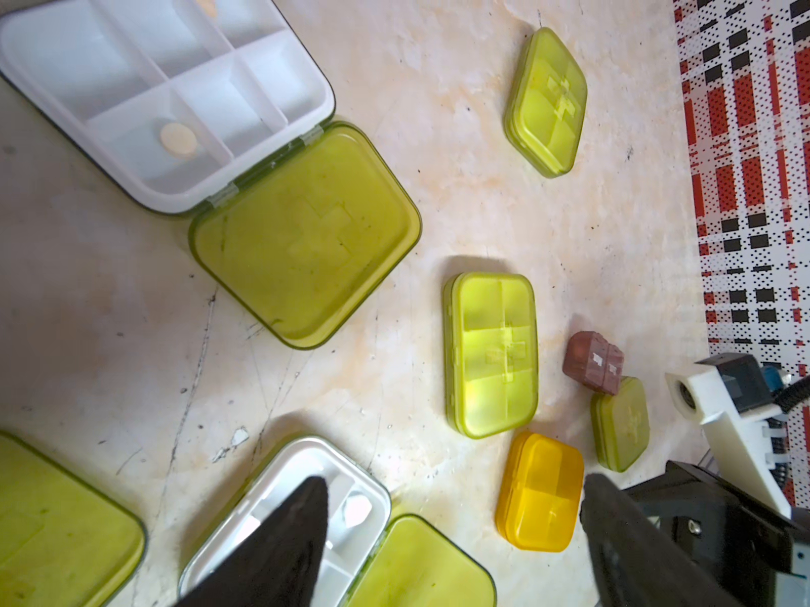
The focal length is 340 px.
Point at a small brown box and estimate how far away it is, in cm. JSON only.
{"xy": [595, 359], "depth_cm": 28.5}
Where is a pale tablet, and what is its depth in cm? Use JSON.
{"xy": [180, 142], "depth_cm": 12.9}
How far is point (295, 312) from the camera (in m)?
0.163
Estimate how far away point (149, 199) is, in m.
0.122
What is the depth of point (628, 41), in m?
0.405
